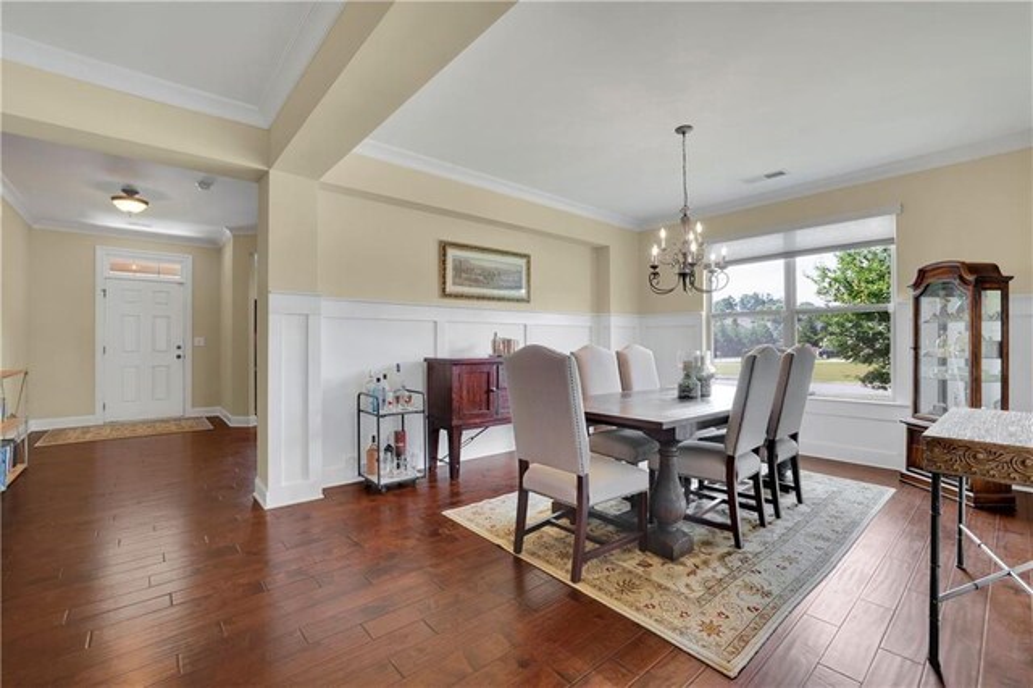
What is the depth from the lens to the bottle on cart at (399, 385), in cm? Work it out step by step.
Opposite edges: (395, 364), (406, 406)
Physical span across the view ~ 36.6 cm
Span in pixels = sqrt((406 - 395)**2 + (406 - 364)**2) = 43 px
Focal length ~ 470 px
Depth = focal length * physical span / span in pixels = 470 * 36.6 / 43 = 400.0 cm
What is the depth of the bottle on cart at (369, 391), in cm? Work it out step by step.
Opposite edges: (369, 371), (370, 412)
Physical span across the view ~ 33.8 cm
Span in pixels = sqrt((370 - 369)**2 + (412 - 371)**2) = 41 px
Depth = focal length * physical span / span in pixels = 470 * 33.8 / 41 = 387.5 cm
